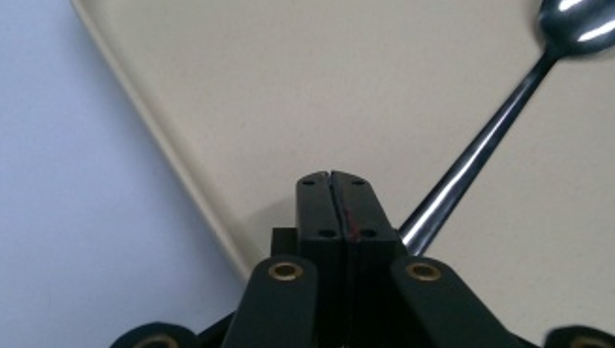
The handle at (474,158) and point (44,345): which one is nearer to the camera?

point (44,345)

Point (354,301) and point (442,190): which one is nearer to the camera?

point (354,301)

Point (170,6) and point (316,198): which one is nearer to the camera?

point (316,198)

What depth would a depth sensor at the camera report for point (213,292) (metres)? Roughly is fine.

0.11 m

How far off is point (264,232) from whoever took this picture (metres)? Roughly is fine.

0.12 m

Find the real distance, not the image one, between the handle at (474,158) and point (264,232). (Unit: metres) Roughly is fine.

0.07 m

